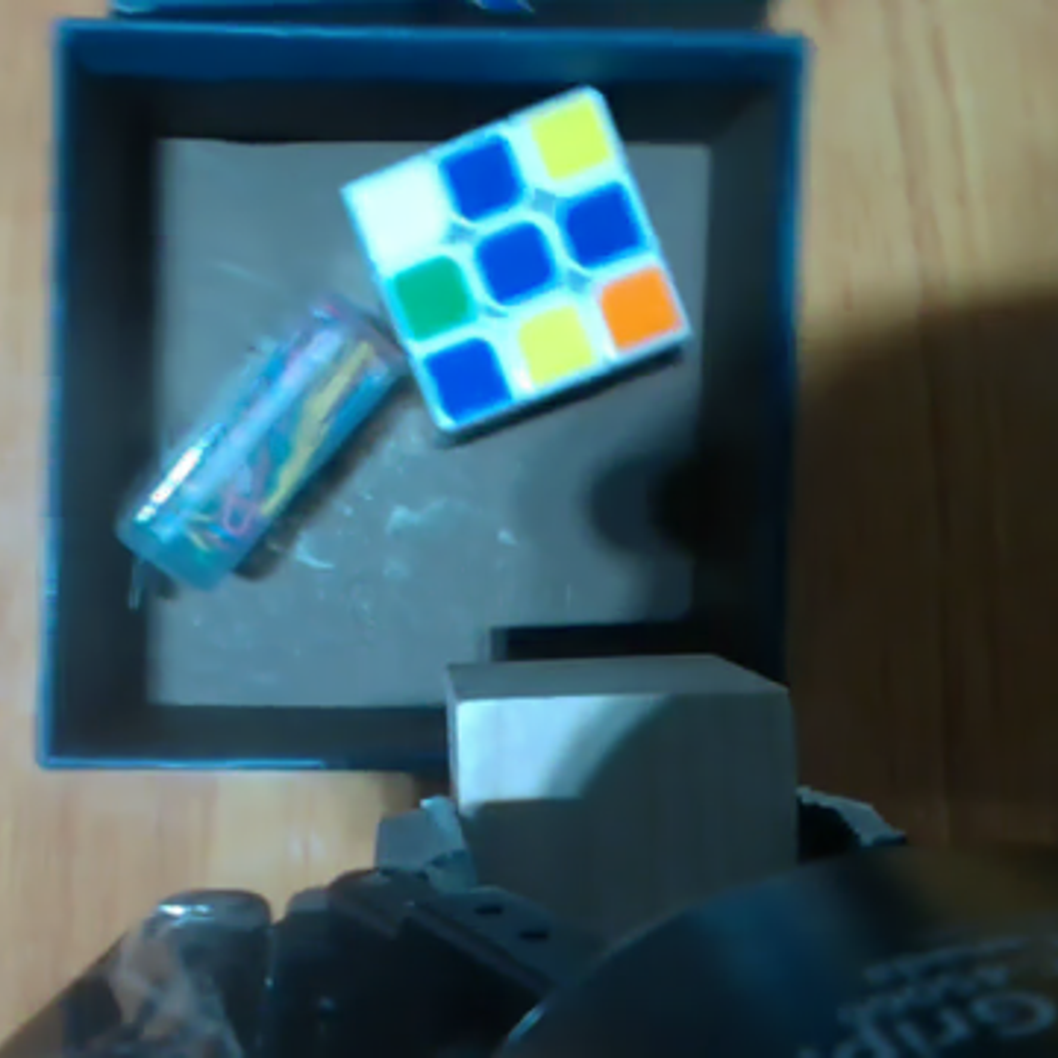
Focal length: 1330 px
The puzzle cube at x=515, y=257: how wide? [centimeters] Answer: It's about 5.6 cm across.
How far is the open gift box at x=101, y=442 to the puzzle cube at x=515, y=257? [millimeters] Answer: Roughly 98 mm in a straight line.
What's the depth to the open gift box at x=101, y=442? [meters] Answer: Maybe 0.291 m.
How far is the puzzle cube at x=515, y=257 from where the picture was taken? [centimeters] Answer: The camera is 27.1 cm from the puzzle cube at x=515, y=257.
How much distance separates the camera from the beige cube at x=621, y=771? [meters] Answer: Depth: 0.173 m.
